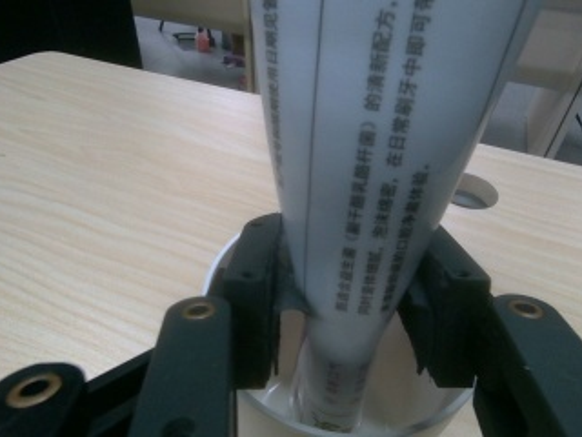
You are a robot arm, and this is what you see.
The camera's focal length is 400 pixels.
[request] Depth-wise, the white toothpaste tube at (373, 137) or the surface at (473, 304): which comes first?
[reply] white toothpaste tube at (373, 137)
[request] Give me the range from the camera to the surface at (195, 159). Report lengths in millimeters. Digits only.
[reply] 329
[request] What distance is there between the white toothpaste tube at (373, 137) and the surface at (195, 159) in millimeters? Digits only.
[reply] 296
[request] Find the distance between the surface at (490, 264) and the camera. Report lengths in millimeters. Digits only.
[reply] 245
